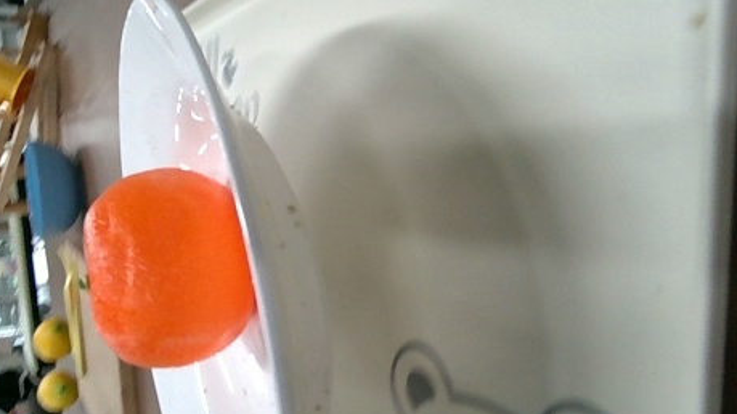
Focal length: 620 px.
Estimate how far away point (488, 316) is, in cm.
18.0
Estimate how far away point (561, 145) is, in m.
0.15
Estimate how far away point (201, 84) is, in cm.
15.6
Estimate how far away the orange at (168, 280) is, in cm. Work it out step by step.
Physical size ≈ 6.7 cm
Endpoints: (149, 170), (184, 363)
Apparent size = √((184 - 149)² + (363 - 170)²) = 196 px
Distance = focal length × physical size / apparent size = 620 × 6.7 / 196 = 21.2 cm
